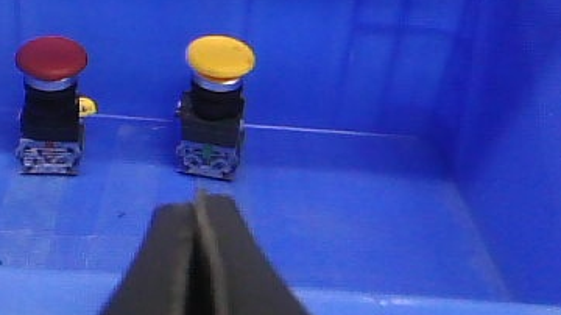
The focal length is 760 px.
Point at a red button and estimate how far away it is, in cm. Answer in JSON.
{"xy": [49, 58], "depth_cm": 39.1}
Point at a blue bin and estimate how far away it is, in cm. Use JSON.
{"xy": [460, 178], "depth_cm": 42.3}
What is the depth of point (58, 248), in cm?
36.8
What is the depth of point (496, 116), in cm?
38.8
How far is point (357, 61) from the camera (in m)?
0.443
